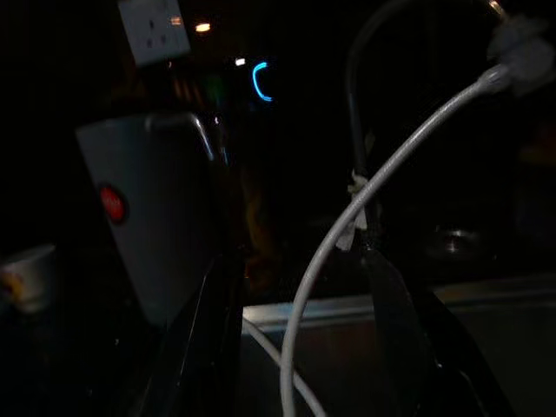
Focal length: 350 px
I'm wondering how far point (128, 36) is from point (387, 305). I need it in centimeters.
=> 48.5 centimeters
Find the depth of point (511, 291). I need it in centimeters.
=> 37.6 centimeters
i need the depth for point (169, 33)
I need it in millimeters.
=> 438 millimeters
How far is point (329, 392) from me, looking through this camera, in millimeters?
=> 414 millimeters
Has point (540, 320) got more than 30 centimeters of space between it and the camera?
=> yep
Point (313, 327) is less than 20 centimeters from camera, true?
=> nope
